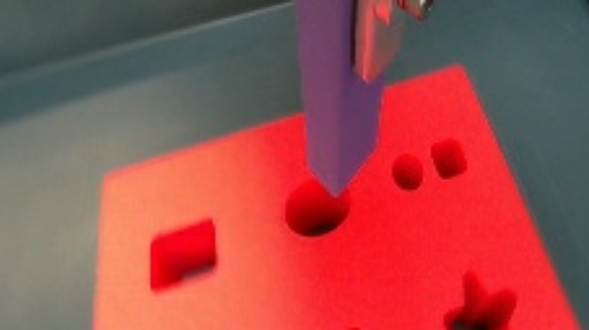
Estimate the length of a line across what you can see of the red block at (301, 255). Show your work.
Actual span: about 23.6 cm
Edges: (99, 255), (546, 255)
Apparent span = 546 - 99 = 447 px
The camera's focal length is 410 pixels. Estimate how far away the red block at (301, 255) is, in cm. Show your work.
Depth = focal length * actual span / apparent span = 410 * 23.6 / 447 = 21.6 cm
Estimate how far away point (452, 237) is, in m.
0.21
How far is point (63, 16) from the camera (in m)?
0.33
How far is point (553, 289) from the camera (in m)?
0.20
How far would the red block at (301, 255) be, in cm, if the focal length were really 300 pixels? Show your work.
Depth = focal length * actual span / apparent span = 300 * 23.6 / 447 = 15.8 cm
